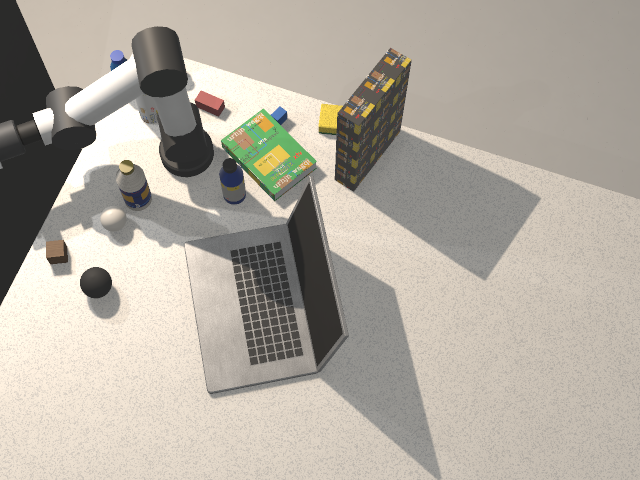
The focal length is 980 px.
**Question:** camera to the book at (269, 154) distance pls
(Unit: m)
**Answer:** 2.20

**Question:** Find the depth of the block at (209, 103). (Unit: m)
**Answer:** 2.26

**Question:** Q: distance between the ball at (113, 218) and the surface at (294, 336), in m?
**Answer:** 0.47

**Question:** Which lies at a shorter distance from the camera: the surface at (534, 33) or the ball at (113, 218)?
**Answer:** ball at (113, 218)

